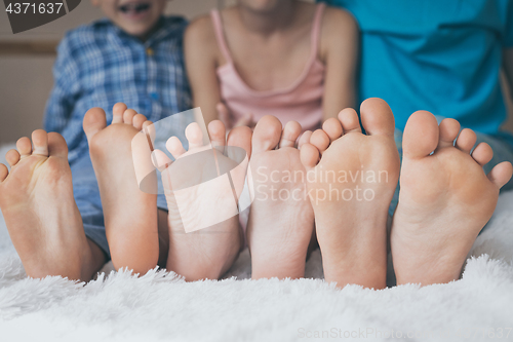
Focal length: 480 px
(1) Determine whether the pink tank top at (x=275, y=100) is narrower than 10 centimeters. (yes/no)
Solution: No
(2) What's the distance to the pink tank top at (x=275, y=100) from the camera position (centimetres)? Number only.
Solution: 102.1
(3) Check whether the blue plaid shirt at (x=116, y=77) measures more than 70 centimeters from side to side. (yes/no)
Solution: No
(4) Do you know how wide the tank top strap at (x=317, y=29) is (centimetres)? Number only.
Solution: 1.7
